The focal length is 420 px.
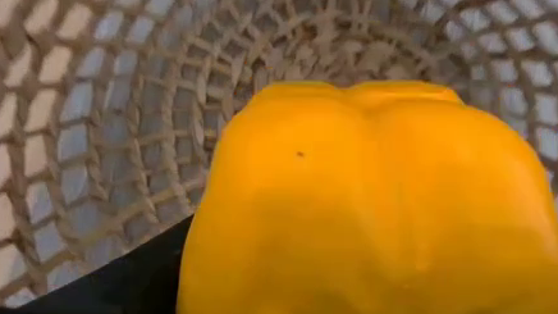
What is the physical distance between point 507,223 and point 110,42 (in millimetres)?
242

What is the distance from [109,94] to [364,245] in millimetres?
231

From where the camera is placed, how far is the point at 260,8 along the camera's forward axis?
27.7cm

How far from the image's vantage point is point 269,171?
0.221 feet

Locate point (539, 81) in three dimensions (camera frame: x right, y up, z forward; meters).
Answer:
(0.159, 0.046, 0.239)

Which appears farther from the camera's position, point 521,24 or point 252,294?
point 521,24

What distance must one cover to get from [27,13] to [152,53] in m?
0.08

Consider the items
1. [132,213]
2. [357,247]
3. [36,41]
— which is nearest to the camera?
[357,247]

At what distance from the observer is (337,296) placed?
62 millimetres

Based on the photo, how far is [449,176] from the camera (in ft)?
0.22

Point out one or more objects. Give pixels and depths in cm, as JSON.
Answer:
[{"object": "yellow pepper", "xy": [371, 230], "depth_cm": 6.3}]

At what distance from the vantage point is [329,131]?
0.07m

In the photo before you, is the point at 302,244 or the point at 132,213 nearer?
the point at 302,244

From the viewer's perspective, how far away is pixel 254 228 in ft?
0.22

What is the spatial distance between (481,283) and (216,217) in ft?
0.14

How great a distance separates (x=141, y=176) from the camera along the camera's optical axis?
0.841ft

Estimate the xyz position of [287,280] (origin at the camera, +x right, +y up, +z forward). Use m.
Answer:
(0.001, -0.019, 0.064)

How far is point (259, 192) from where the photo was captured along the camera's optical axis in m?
0.07
